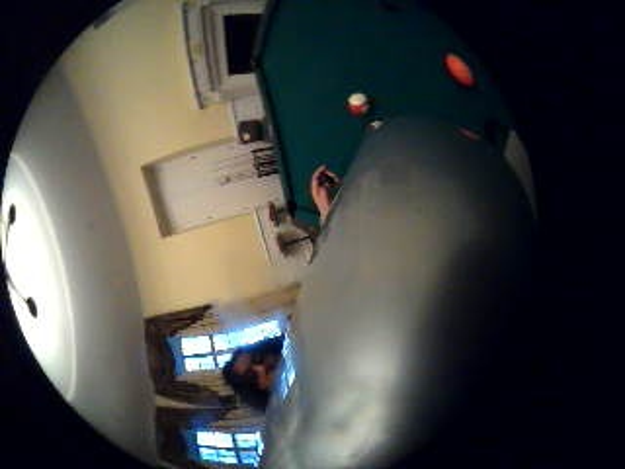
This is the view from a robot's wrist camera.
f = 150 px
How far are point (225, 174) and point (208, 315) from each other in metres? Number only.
2.56

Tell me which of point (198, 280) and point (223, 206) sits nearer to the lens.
point (198, 280)

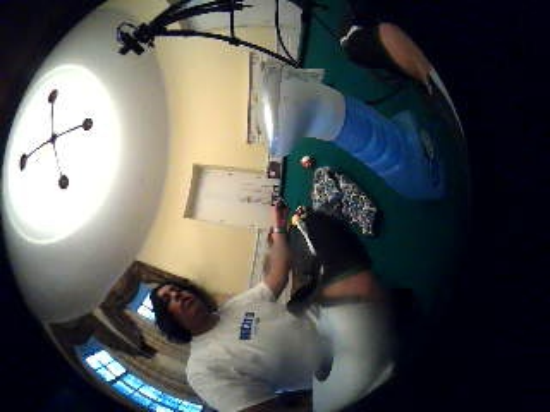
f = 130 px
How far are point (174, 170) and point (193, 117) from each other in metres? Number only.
1.61

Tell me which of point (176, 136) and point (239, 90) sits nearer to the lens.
point (239, 90)

